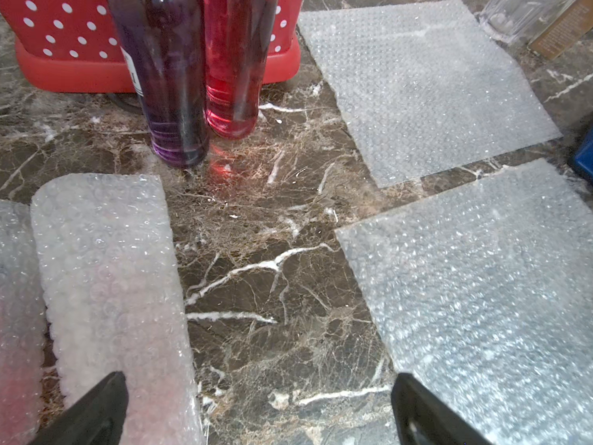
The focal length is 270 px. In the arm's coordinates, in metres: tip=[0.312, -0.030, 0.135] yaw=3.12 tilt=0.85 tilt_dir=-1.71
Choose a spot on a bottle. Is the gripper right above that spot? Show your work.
Bottle: pixel (159, 27)
Where the gripper would land: (239, 365)
Gap right in the image ≈ -0.056 m
Gap up in the image ≈ 0.166 m
Image right, in the arm's axes = (cos(yaw), sin(yaw)) = (cos(3.12), sin(3.12)) = (-1.000, 0.022)
Image up, in the arm's axes = (-sin(yaw), cos(yaw)) = (-0.022, -1.000)
Move = gap right × image right + gap up × image up = -0.056 × (-1.000, 0.022) + 0.166 × (-0.022, -1.000) = (0.052, -0.167) m
Goal = tip + move = (0.312, -0.030) + (0.052, -0.167) = (0.364, -0.197) m
Length of the move = √(0.052² + (-0.167)²) = 0.175 m
Lined up (within 0.02 m)? 0.175 ≥ 0.02, so no
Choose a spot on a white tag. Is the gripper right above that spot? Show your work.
White tag: pixel (130, 63)
Where the gripper would land: (239, 365)
Gap right in the image ≈ -0.078 m
Gap up in the image ≈ 0.166 m
Image right, in the arm's axes = (cos(yaw), sin(yaw)) = (cos(3.12), sin(3.12)) = (-1.000, 0.022)
Image up, in the arm's axes = (-sin(yaw), cos(yaw)) = (-0.022, -1.000)
Move = gap right × image right + gap up × image up = -0.078 × (-1.000, 0.022) + 0.166 × (-0.022, -1.000) = (0.074, -0.168) m
Goal = tip + move = (0.312, -0.030) + (0.074, -0.168) = (0.386, -0.198) m
Length of the move = √(0.074² + (-0.168)²) = 0.184 m
Lined up (within 0.02 m)? 0.184 ≥ 0.02, so no
